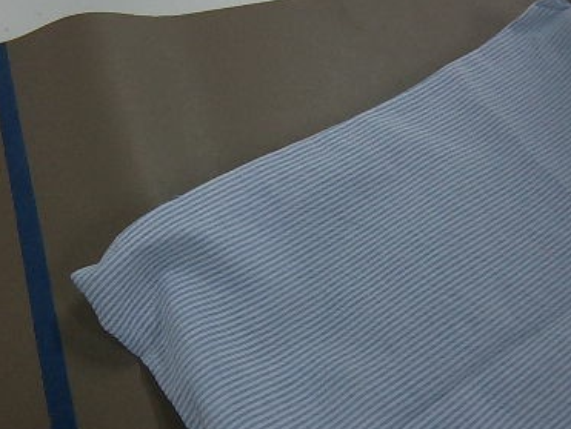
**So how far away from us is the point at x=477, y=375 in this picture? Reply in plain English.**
The depth of the point at x=477, y=375 is 12.3 inches.

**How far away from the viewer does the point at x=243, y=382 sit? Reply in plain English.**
The depth at the point at x=243, y=382 is 11.7 inches.

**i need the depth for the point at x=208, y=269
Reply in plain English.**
The distance from the camera to the point at x=208, y=269 is 12.6 inches.

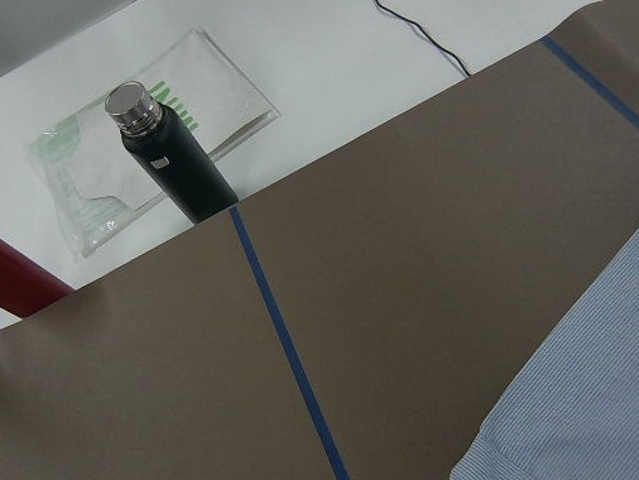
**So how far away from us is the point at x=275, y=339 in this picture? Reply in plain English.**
The depth of the point at x=275, y=339 is 22.4 inches.

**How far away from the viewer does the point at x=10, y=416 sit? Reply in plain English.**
The depth at the point at x=10, y=416 is 24.2 inches.

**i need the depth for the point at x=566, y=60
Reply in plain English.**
The distance from the camera to the point at x=566, y=60 is 25.1 inches.

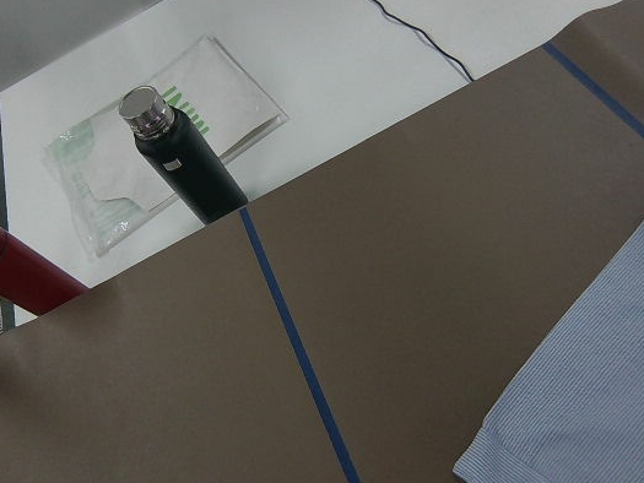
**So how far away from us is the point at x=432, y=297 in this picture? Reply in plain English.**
The depth of the point at x=432, y=297 is 21.4 inches.

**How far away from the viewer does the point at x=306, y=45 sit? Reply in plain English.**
The depth at the point at x=306, y=45 is 37.5 inches.

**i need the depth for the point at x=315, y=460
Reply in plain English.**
The distance from the camera to the point at x=315, y=460 is 19.6 inches.

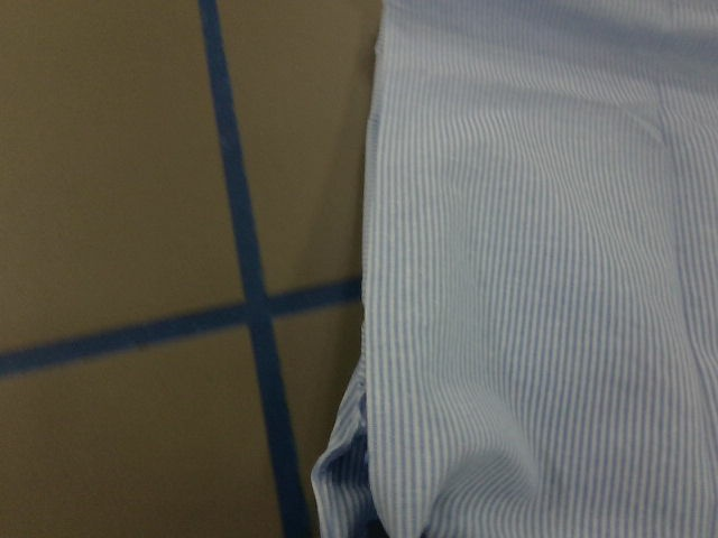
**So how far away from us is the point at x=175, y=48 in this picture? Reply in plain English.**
The depth of the point at x=175, y=48 is 10.2 inches.

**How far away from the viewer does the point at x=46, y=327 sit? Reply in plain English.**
The depth at the point at x=46, y=327 is 8.3 inches.

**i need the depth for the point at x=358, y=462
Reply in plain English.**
The distance from the camera to the point at x=358, y=462 is 6.8 inches.

